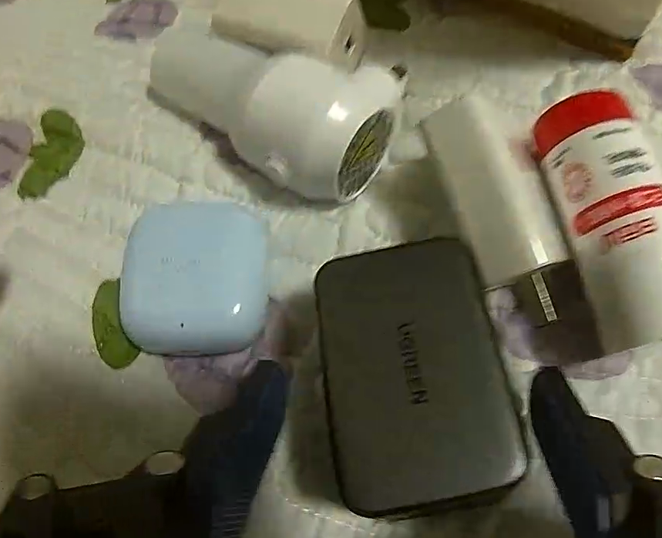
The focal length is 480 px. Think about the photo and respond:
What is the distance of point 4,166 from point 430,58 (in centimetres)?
18.6

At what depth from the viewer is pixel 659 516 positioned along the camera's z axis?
5.5 centimetres

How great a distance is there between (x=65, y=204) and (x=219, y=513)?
13.9 centimetres

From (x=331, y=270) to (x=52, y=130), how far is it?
0.15 metres

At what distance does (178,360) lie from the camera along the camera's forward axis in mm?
139

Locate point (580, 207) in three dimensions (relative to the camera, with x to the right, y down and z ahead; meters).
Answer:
(0.067, -0.016, 0.115)

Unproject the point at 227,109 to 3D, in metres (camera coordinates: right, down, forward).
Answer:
(-0.036, -0.053, 0.152)

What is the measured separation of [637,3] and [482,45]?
6.7cm

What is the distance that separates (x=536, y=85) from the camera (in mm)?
158

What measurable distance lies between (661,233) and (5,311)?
20.9cm

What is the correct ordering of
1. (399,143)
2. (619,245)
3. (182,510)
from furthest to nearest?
(399,143)
(619,245)
(182,510)

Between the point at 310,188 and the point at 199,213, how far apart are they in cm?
3.6

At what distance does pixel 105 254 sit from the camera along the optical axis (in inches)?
6.19

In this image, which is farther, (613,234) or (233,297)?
(233,297)

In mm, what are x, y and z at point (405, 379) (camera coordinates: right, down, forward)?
(16, 24, 99)

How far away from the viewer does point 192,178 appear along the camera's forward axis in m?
0.17

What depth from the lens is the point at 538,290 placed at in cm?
12.7

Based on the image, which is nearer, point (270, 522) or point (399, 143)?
point (270, 522)

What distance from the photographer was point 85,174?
169mm

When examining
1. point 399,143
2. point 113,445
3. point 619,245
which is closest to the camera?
point 619,245

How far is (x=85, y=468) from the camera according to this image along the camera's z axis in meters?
0.12

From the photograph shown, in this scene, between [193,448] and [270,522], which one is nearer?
[193,448]

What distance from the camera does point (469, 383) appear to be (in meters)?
0.10
